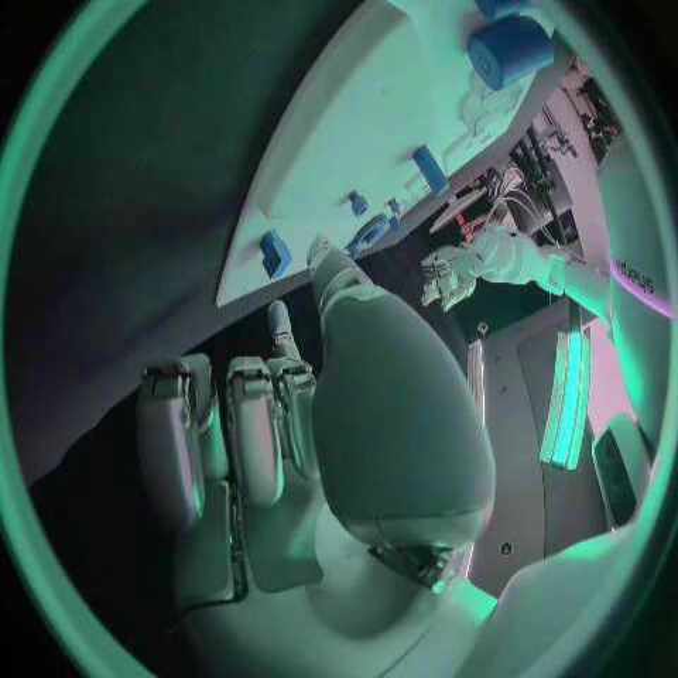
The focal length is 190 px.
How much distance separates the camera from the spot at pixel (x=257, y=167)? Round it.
In camera coordinates, the spot at pixel (x=257, y=167) has a depth of 8 centimetres.
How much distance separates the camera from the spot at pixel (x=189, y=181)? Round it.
In camera coordinates, the spot at pixel (x=189, y=181) has a depth of 6 centimetres.
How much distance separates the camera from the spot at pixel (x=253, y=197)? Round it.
In camera coordinates, the spot at pixel (x=253, y=197) has a depth of 9 centimetres.
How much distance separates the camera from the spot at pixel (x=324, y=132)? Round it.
In camera coordinates, the spot at pixel (x=324, y=132) has a depth of 7 centimetres.
